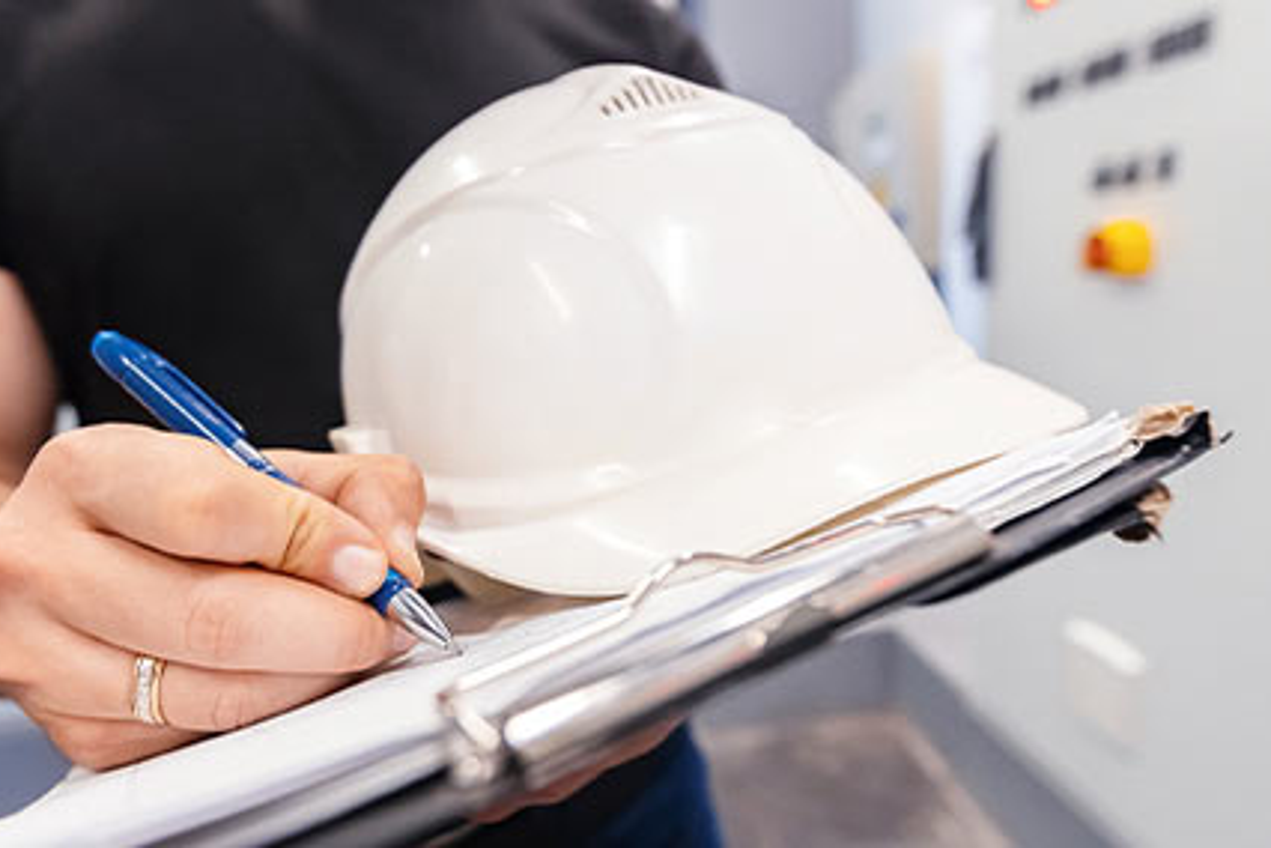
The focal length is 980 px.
From this vantage point, how far off is the metal clipboard clip at (687, 646), in inches? Roughly is fine.
8 in
Which is more close to camera, the white hard hat at (651, 335) or pixel (186, 604)?
Pixel (186, 604)
I'd like the distance from the camera to pixel (356, 37). Report lengths in inches. Roughly is fine.
17 in
Compute the depth of pixel (720, 291) in camera coordinates. Report lengths in inches. Roughly is fine.
13 in
What's the distance from my viewpoint to pixel (541, 538), in inches? Roughly is fine.
13 in
Find the distance between the metal clipboard clip at (687, 646) and the white hard hat at (651, 335). Report lengths in inches. Roughly is fine.
6 in
Give me the direct distance from pixel (356, 37) to pixel (186, 604). Report lengths in inches. Roughly is fine.
11 in
